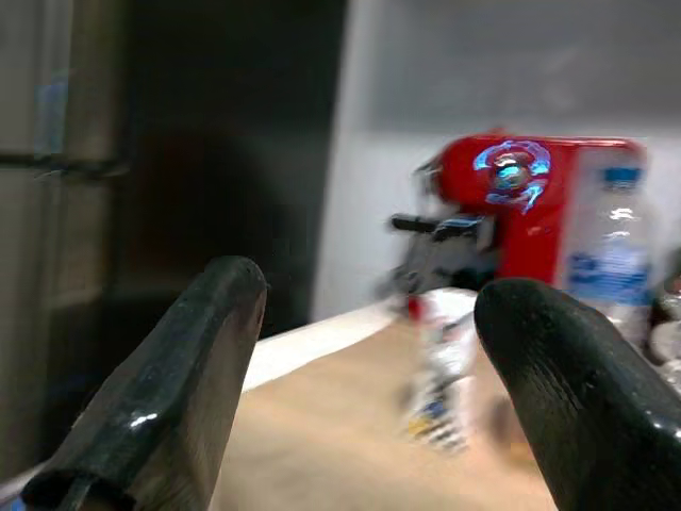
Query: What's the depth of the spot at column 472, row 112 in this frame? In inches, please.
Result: 32.6 in.
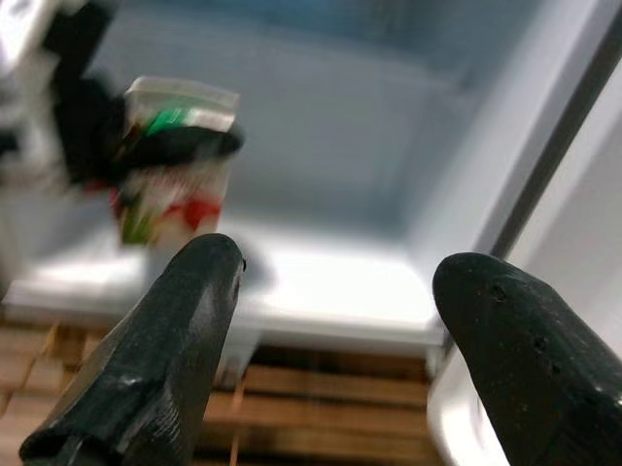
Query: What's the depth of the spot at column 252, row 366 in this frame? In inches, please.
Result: 12.9 in.
